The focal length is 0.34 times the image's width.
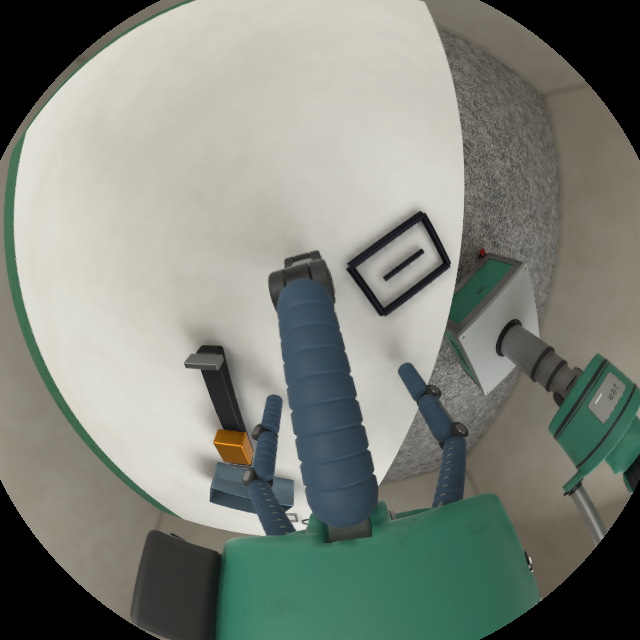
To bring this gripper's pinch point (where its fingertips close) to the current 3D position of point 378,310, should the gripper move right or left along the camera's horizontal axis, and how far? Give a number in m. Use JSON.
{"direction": "right", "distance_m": 0.037}

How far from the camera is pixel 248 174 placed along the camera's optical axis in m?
0.12

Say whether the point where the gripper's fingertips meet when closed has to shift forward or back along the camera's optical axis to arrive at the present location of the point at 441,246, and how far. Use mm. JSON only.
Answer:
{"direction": "back", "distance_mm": 27}

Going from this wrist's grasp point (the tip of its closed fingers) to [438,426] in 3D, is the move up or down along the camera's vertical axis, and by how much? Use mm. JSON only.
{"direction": "down", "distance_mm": 42}

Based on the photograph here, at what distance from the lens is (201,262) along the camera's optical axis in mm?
148

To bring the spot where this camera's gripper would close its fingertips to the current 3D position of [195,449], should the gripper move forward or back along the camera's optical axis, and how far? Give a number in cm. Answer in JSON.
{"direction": "forward", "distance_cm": 7.7}

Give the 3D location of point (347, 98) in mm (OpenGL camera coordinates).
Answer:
(21, 169, -101)

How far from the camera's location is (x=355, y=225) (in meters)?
0.14

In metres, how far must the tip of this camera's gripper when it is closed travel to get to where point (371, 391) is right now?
0.07

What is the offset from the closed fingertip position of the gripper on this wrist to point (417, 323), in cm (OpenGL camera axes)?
(7.8, 2.5, -0.7)

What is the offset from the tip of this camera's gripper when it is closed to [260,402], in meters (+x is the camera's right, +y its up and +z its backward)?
(-0.071, -0.058, -0.035)

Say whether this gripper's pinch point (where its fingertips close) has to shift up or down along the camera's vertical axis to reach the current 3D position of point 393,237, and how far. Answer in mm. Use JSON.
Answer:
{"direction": "up", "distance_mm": 88}

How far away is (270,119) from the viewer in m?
0.11

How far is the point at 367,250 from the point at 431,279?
0.196 feet

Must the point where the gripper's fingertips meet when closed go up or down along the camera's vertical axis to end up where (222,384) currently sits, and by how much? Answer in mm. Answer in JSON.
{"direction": "down", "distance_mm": 31}

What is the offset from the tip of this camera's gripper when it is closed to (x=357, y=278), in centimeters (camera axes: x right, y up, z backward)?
(1.8, 5.8, 1.9)

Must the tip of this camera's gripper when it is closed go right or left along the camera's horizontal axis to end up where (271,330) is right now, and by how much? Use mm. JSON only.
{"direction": "left", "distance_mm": 49}

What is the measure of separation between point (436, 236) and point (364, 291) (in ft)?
0.24

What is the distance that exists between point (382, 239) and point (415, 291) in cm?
5.0

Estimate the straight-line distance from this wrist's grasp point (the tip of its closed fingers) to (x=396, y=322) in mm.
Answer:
63
